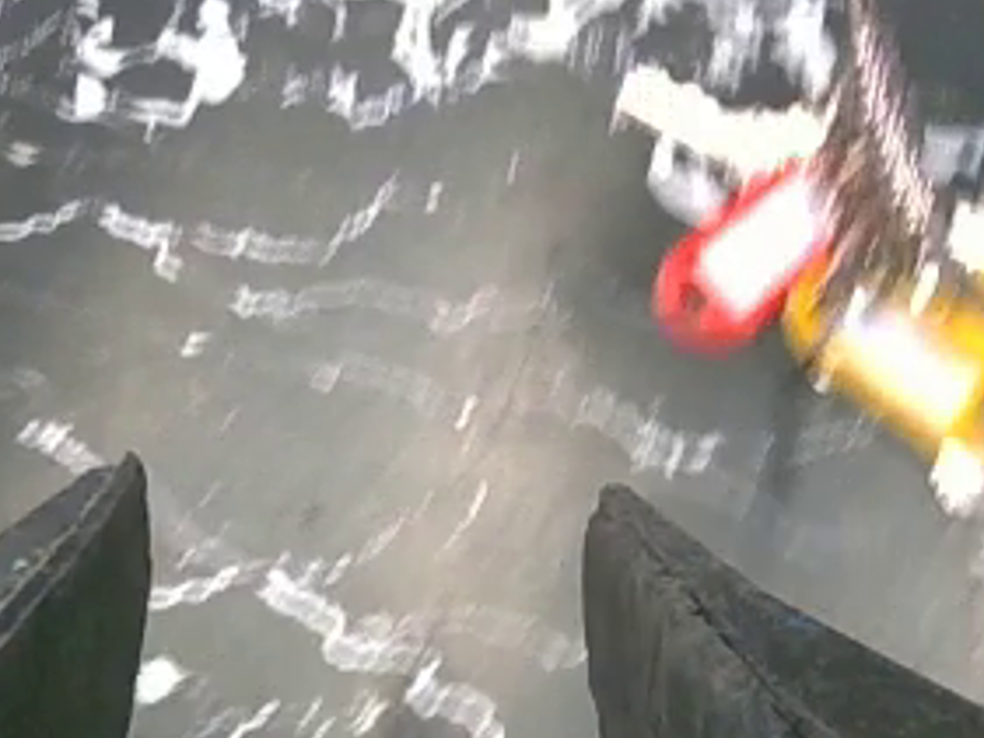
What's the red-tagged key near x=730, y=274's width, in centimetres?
about 2.2 centimetres
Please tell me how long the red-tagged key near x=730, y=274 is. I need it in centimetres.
about 4.0 centimetres
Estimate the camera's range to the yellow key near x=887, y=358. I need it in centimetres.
about 26.0 centimetres
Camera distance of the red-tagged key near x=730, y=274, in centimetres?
about 27.0 centimetres
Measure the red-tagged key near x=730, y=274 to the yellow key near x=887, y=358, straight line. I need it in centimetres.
about 3.3 centimetres
